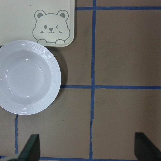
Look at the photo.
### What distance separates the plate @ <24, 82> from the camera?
0.49m

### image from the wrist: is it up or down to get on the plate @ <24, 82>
Up

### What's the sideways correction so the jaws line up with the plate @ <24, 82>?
Left by 0.17m

